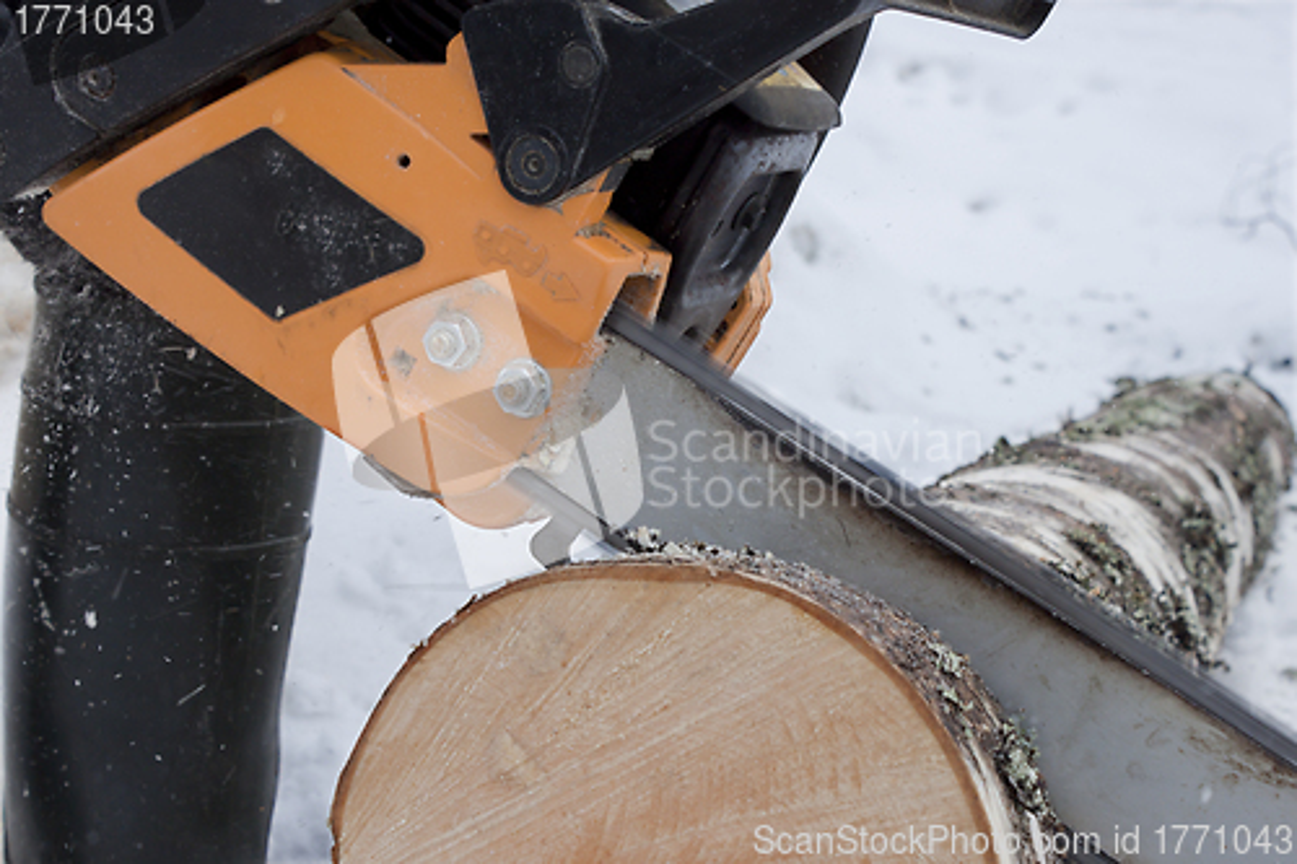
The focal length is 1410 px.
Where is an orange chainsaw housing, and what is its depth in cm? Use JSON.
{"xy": [429, 201], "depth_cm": 52.2}
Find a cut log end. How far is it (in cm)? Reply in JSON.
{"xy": [686, 730], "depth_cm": 45.9}
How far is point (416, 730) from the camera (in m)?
0.483
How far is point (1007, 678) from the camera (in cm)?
51.1
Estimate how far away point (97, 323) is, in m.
0.643
